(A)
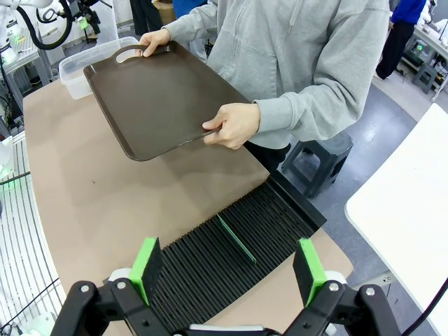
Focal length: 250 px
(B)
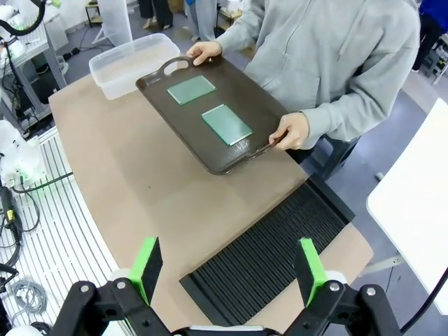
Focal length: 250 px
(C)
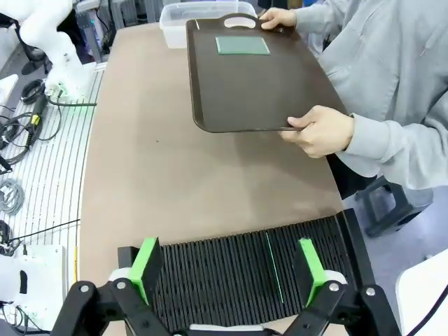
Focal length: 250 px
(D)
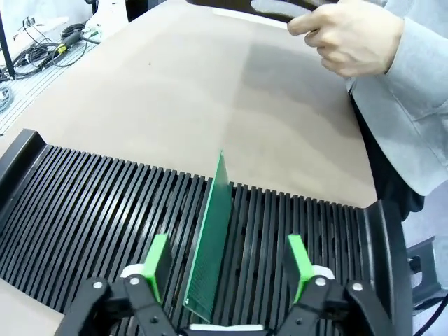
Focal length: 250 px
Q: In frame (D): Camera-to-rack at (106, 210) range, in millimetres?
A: That's 228 mm.
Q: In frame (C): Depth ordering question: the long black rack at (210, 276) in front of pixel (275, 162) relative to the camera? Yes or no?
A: yes
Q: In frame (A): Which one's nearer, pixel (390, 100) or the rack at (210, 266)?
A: That's the rack at (210, 266).
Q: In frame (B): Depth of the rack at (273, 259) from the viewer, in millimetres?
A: Somewhere near 598 mm.
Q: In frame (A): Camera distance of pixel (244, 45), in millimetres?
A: Depth: 552 mm.
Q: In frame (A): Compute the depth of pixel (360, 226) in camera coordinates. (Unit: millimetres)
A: Approximately 592 mm.
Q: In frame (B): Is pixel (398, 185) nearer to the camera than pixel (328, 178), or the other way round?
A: pixel (398, 185)
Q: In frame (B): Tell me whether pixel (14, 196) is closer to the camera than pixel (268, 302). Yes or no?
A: no
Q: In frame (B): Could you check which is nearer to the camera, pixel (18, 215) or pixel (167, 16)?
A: It looks like pixel (18, 215) is nearer.
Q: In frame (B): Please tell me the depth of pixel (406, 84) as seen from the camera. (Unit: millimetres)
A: I'd say 2549 mm.
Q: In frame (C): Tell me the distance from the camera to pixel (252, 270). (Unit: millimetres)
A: Roughly 440 mm from the viewpoint.
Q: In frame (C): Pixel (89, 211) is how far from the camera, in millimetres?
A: The depth is 504 mm.
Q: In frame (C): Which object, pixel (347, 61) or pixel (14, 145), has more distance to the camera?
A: Pixel (14, 145) is further away.
